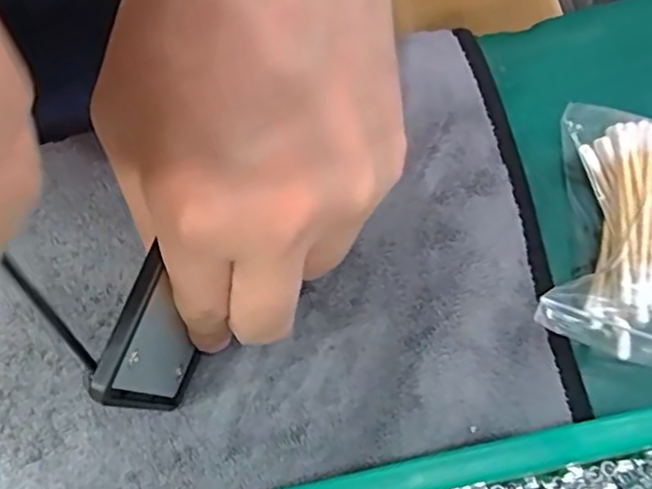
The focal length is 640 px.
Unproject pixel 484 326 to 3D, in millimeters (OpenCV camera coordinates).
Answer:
(58, 30, 235)

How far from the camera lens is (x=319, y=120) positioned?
15.3cm

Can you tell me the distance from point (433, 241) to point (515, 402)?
6.5cm

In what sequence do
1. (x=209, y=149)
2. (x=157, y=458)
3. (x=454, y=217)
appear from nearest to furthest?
(x=209, y=149), (x=157, y=458), (x=454, y=217)

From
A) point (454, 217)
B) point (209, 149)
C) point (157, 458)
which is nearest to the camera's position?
point (209, 149)

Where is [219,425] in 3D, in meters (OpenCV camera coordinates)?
(-0.039, 0.066, 0.227)

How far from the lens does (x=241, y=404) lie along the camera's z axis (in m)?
0.229

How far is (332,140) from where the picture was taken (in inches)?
6.09

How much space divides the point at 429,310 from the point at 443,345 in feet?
0.045

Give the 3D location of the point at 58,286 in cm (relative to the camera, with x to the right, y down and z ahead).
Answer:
(-10.2, 1.6, 23.7)

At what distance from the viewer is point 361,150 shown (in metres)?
0.160

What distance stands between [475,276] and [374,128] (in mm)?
94

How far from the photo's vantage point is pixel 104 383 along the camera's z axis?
0.163m

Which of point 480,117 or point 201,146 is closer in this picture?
point 201,146

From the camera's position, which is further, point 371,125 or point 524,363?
point 524,363

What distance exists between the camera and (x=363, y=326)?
0.236m

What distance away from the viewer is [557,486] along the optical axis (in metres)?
0.212

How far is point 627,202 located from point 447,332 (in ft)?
0.260

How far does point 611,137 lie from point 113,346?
0.191 m

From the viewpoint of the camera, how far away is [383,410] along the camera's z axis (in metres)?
0.226

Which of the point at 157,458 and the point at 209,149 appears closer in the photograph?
the point at 209,149

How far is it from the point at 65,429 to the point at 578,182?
21.1cm

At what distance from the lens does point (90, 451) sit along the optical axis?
223mm
